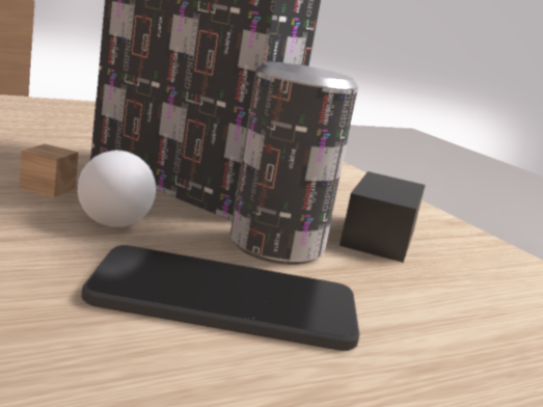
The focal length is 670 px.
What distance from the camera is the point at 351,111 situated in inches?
16.57

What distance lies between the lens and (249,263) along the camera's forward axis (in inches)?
16.85

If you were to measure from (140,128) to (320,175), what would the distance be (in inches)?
7.26

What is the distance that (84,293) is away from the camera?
0.34m

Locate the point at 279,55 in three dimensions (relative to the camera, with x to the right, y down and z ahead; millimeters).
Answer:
(6, -104, 470)

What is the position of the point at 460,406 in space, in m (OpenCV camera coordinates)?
(0.087, 0.094, 0.310)

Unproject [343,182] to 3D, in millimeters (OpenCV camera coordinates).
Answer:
(71, -21, 661)

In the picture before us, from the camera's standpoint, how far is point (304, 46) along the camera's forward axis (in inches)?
19.41

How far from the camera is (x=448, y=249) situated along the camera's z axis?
52.0 centimetres

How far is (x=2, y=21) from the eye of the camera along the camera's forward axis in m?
1.76

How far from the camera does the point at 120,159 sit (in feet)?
1.40

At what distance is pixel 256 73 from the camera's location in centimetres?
42.0

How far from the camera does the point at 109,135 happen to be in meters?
0.56

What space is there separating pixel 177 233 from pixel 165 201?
6.4cm

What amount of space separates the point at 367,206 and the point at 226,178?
104 millimetres

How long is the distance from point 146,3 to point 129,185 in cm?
16.7
